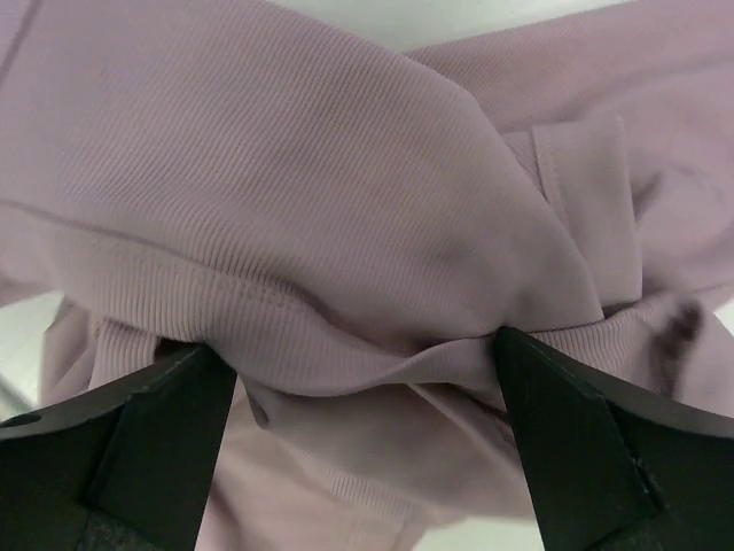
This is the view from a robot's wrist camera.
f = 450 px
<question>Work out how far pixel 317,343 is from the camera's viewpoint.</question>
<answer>0.123 meters</answer>
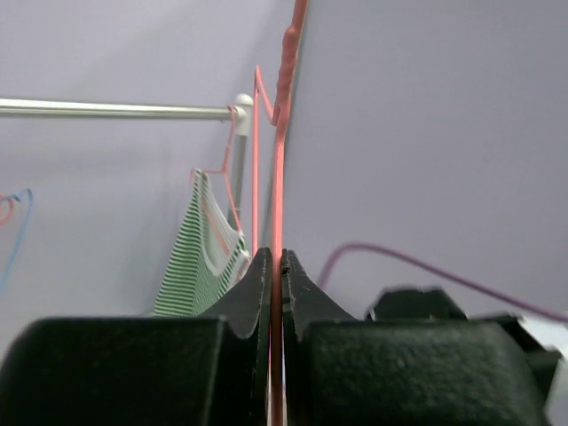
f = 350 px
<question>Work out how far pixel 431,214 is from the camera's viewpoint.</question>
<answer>0.777 meters</answer>
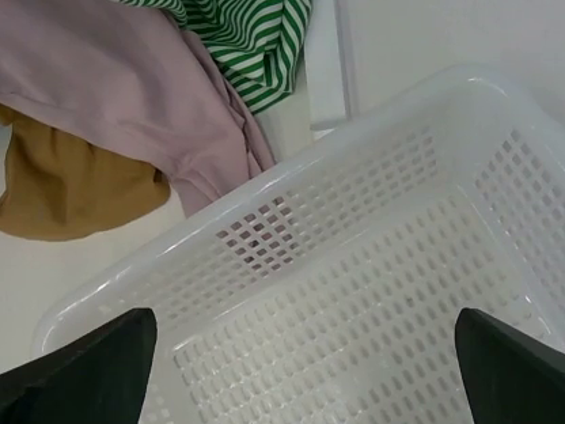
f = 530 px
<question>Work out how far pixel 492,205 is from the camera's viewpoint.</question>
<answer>0.375 meters</answer>
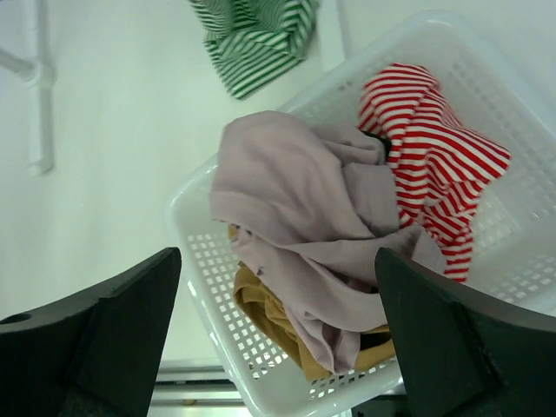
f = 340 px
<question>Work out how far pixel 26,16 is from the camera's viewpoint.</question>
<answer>0.614 meters</answer>
